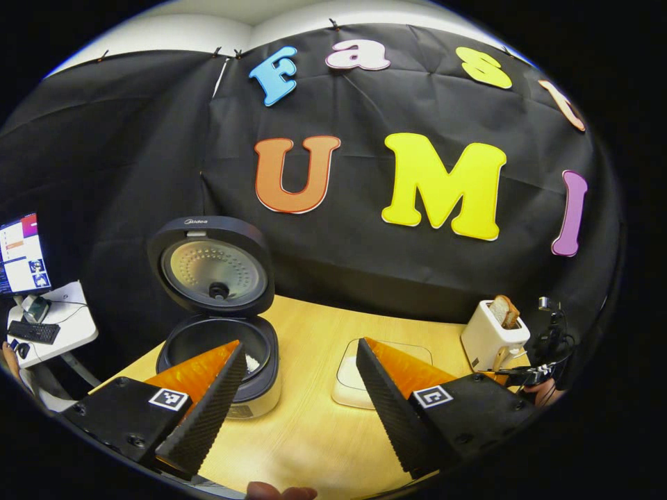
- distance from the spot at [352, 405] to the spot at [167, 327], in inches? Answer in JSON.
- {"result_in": 36.9}
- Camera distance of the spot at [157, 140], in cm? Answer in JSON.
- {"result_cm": 56.2}
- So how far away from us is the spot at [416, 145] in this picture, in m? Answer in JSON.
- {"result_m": 0.482}
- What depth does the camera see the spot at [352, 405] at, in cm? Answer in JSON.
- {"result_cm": 32.1}
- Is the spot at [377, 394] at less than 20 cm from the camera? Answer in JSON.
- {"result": true}
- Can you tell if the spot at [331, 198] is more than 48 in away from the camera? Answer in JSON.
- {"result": false}
